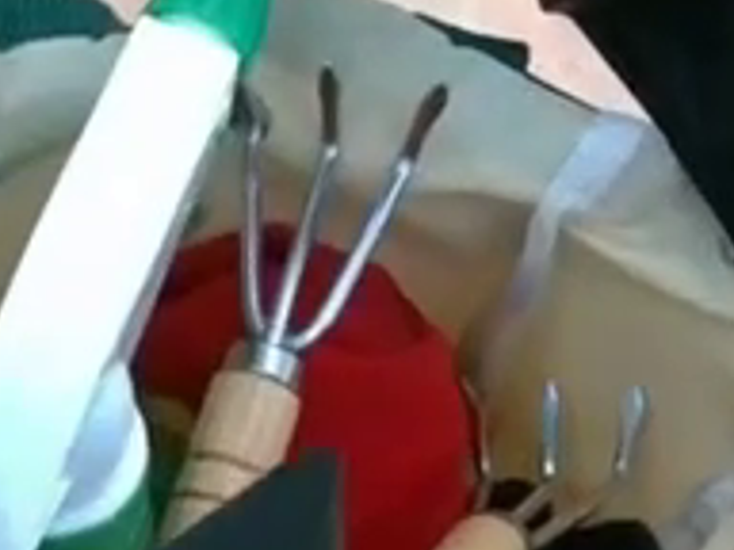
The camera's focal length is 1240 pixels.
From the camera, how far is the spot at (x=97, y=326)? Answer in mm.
142

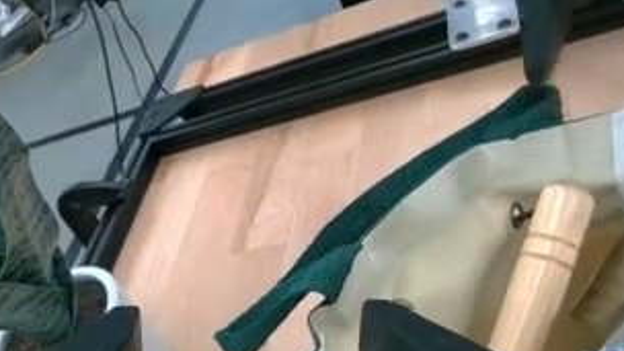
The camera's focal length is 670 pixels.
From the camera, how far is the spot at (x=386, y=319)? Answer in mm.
100

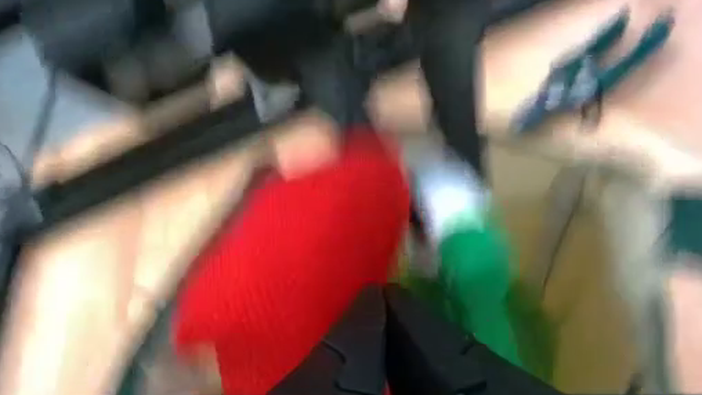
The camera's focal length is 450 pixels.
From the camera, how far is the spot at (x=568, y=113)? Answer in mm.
350

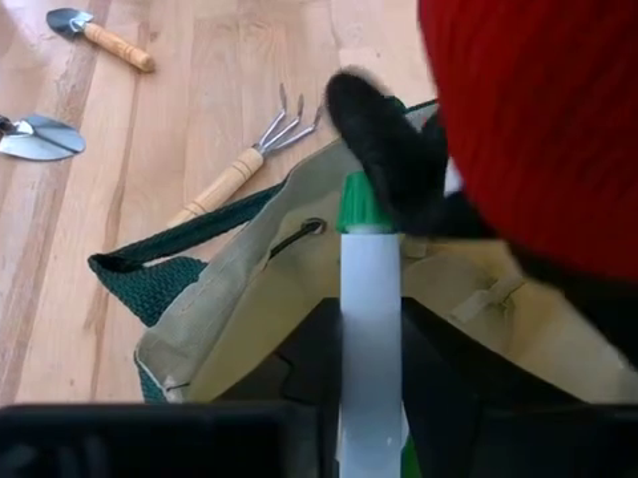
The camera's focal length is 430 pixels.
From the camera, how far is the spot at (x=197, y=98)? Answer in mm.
388

